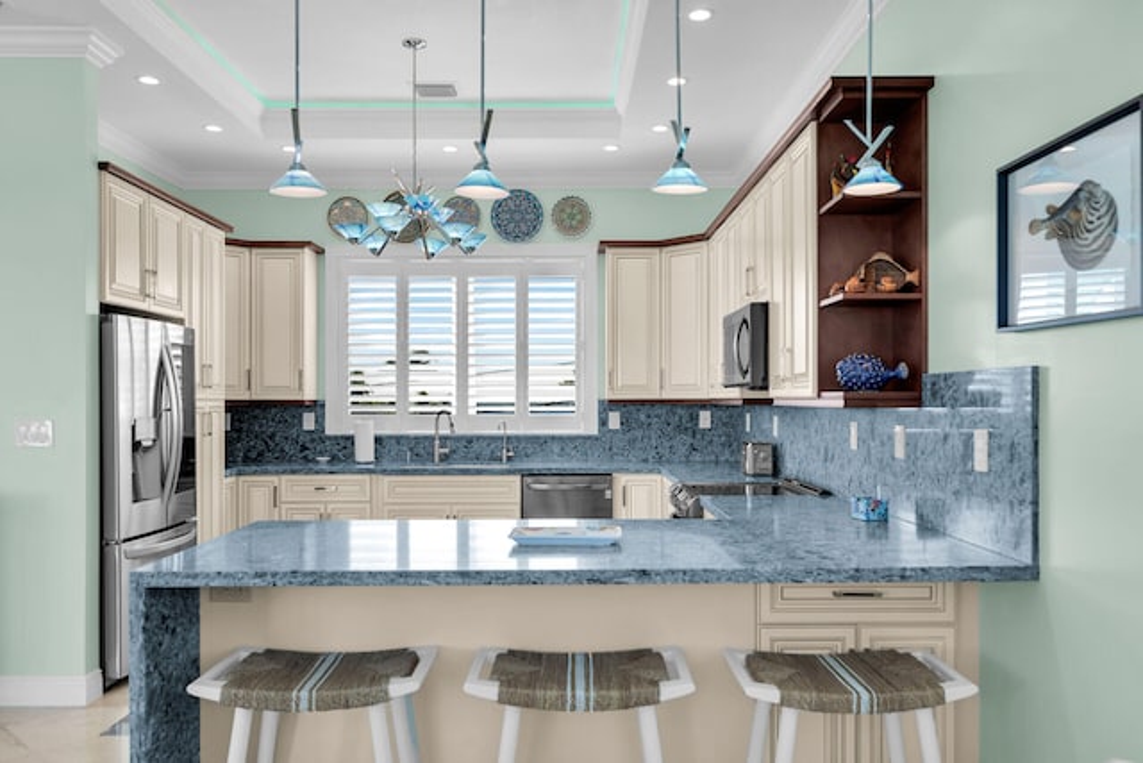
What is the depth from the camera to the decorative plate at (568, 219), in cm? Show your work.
Edge pixels: (572, 195), (572, 238)
Actual size across the view ~ 29.7 cm
Size in pixels = 238 - 195 = 43 px
Focal length ~ 830 px
Distance = focal length * actual size / size in pixels = 830 * 29.7 / 43 = 573.3 cm
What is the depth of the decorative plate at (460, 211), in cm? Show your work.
Edge pixels: (444, 206), (480, 206)
Actual size across the view ~ 24.0 cm
Size in pixels = 480 - 444 = 36 px
Distance = focal length * actual size / size in pixels = 830 * 24.0 / 36 = 553.3 cm
